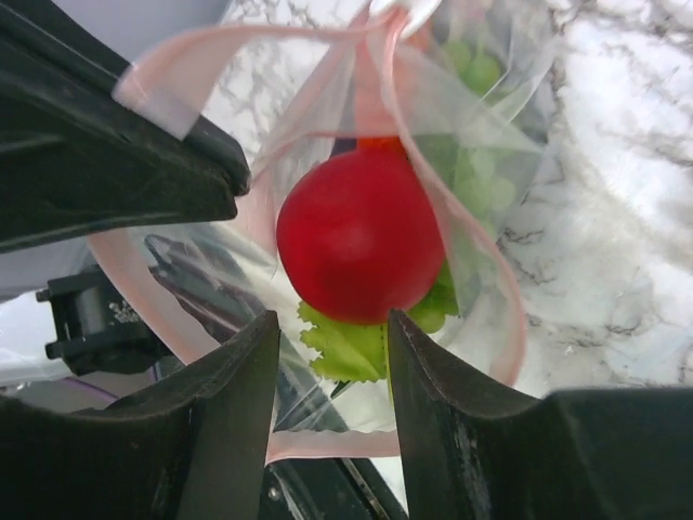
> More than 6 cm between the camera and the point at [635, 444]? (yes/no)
No
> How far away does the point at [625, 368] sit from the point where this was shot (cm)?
24.9 cm, roughly.
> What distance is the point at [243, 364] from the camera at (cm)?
9.5 cm.
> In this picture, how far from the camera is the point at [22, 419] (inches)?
Approximately 1.4 in.
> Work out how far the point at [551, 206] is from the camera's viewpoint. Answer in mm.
277 mm from the camera.
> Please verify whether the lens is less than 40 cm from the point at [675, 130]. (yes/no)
Yes
